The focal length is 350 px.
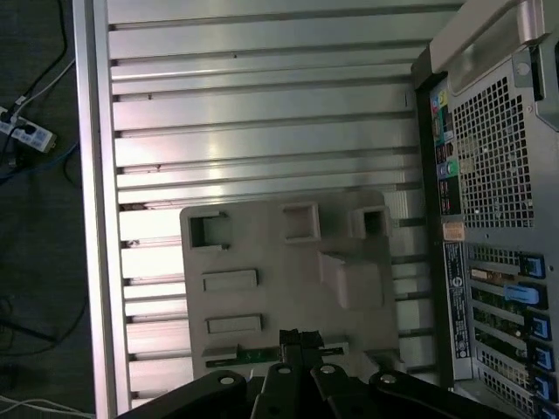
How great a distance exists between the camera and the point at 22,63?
120.2cm

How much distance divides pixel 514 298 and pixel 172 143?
33.9 cm

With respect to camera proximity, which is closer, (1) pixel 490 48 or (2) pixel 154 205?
(1) pixel 490 48

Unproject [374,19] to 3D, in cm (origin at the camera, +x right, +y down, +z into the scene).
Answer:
(10.7, -21.6, 38.0)

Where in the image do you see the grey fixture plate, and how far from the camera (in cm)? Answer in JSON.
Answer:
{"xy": [289, 262], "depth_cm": 36.1}

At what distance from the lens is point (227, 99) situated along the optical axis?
375mm

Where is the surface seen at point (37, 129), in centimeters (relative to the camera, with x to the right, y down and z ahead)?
(-81.6, -28.9, 116.4)

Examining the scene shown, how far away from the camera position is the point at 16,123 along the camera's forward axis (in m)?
1.148

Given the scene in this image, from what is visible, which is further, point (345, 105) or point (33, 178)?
point (33, 178)

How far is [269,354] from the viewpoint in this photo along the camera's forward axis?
0.351 meters

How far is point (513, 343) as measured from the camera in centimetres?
28.7

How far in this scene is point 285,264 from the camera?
0.361m

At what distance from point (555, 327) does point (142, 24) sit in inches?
18.13

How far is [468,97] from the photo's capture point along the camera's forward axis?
0.295m

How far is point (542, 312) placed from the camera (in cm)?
22.9

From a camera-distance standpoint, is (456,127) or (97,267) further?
(97,267)

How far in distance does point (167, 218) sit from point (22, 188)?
3.659 ft

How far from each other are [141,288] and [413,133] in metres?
0.337
